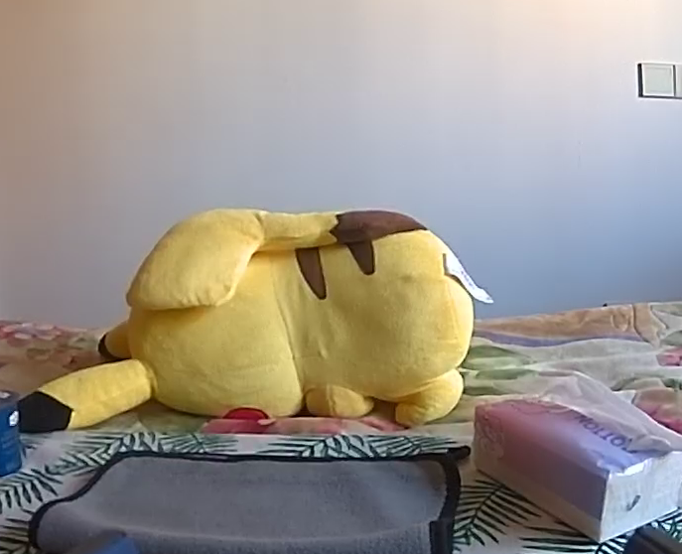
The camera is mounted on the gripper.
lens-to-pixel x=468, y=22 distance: 1.58 metres
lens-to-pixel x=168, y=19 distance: 1.69 metres
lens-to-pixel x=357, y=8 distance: 1.62 metres
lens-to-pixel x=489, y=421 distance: 0.53 metres
